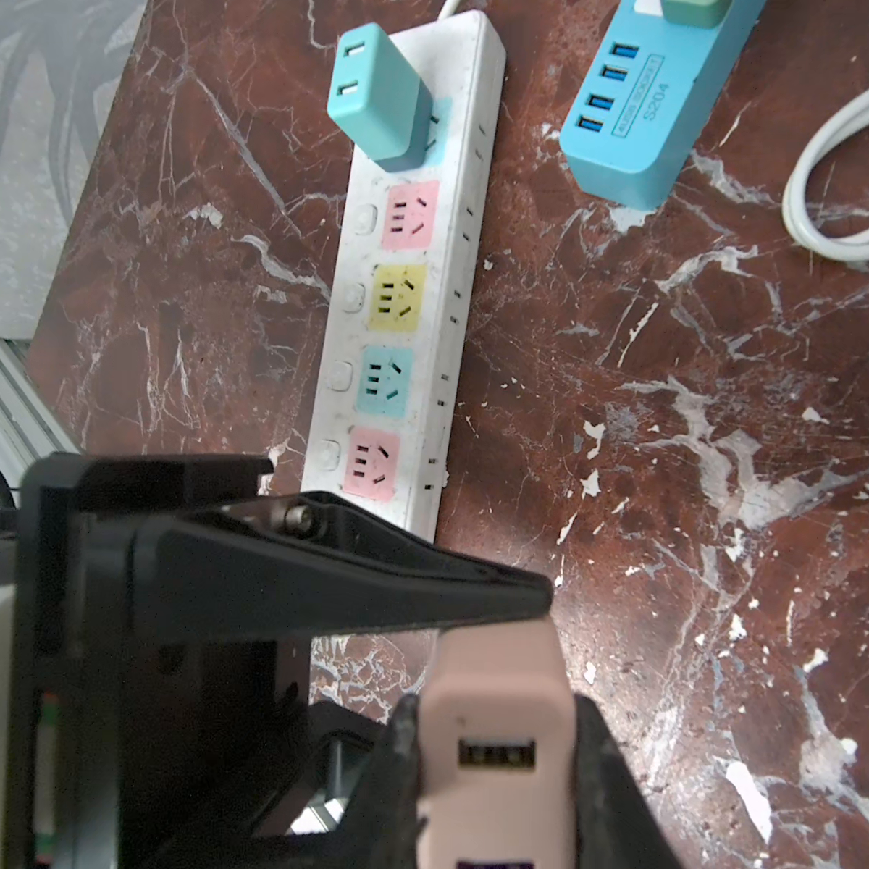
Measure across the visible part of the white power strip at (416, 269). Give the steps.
True size ≈ 8.2 cm
Edges: (336, 258), (473, 278)
Size in the image = √((473 - 336)² + (278 - 258)²) = 138 px
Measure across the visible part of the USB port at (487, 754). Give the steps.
True size ≈ 1.2 cm
Edges: (458, 754), (535, 755)
Size in the image = √((535 - 458)² + (755 - 754)²) = 77 px
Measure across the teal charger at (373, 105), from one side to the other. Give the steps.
True size ≈ 4.9 cm
Edges: (342, 130), (416, 72)
Size in the image = √((416 - 342)² + (130 - 72)²) = 94 px
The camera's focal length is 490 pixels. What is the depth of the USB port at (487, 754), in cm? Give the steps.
Distance = focal length × true size / size in the image = 490 × 1.2 / 77 = 7.6 cm
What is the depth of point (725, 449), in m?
0.21
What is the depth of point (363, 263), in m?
0.28
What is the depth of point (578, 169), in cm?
23.1
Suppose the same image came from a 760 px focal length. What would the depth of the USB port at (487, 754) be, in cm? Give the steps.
Distance = focal length × true size / size in the image = 760 × 1.2 / 77 = 11.8 cm
